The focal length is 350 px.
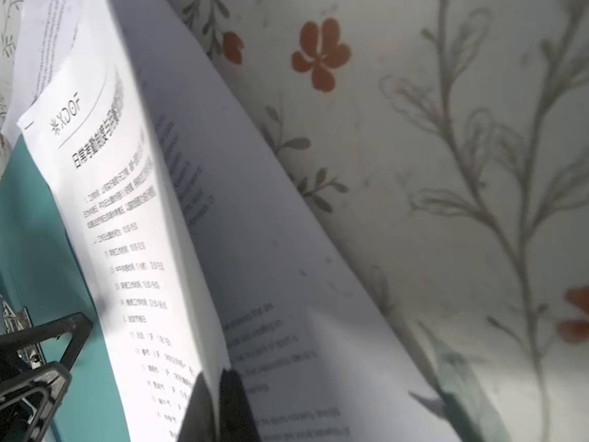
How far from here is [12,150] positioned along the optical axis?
0.25 metres

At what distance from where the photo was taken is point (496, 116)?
0.261 ft

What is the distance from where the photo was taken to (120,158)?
0.15 metres

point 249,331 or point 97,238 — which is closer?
point 249,331

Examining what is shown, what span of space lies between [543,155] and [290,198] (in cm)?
5.9

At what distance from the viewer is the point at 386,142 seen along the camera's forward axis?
0.09m

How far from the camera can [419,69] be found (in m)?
0.08

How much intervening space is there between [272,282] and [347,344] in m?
0.03

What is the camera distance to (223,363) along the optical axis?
0.342 feet

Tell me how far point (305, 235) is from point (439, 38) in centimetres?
5.9

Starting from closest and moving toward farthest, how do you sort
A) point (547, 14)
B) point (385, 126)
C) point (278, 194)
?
point (547, 14) < point (385, 126) < point (278, 194)

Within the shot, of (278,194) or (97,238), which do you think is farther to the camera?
(97,238)

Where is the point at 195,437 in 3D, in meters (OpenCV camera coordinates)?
(-0.020, 0.040, 0.070)

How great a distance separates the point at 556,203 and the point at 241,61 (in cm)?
8.4

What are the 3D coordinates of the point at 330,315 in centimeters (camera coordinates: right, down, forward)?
(1.0, 2.7, 11.7)

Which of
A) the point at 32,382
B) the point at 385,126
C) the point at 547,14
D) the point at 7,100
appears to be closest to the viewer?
the point at 547,14

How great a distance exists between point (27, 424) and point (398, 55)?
26.3cm

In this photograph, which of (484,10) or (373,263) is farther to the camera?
(373,263)

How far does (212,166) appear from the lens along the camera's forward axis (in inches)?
4.96

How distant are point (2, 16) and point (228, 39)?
0.21 m

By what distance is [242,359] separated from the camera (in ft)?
0.48

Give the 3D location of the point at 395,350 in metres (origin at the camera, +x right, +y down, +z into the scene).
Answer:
(0.027, 0.033, 0.109)

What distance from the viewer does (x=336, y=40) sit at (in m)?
0.09
